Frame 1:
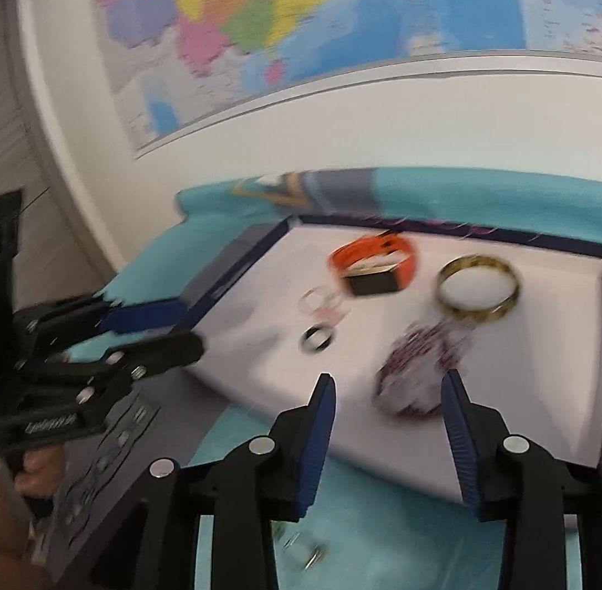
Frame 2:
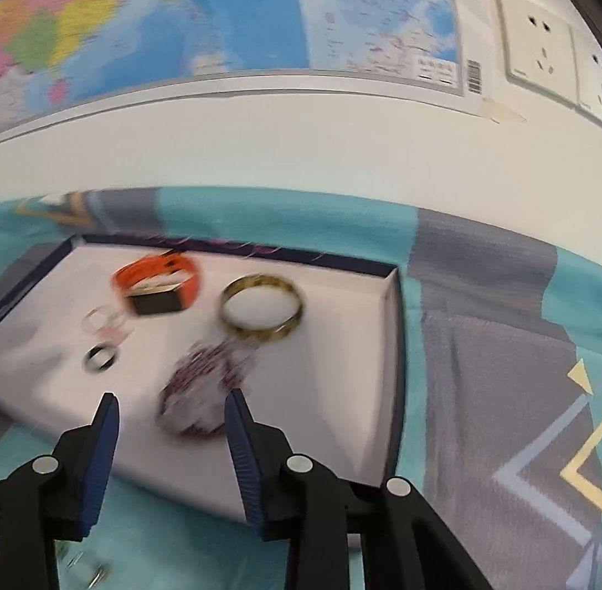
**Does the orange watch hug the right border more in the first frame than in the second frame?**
Yes

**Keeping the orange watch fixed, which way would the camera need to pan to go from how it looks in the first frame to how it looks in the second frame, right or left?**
Right

